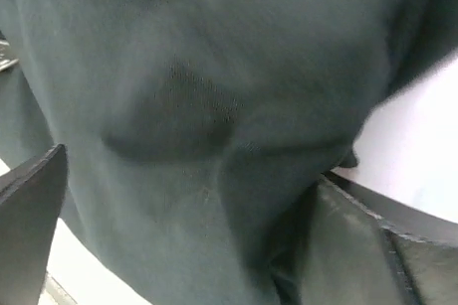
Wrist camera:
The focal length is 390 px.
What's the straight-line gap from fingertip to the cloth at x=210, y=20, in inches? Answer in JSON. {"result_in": 2.5}
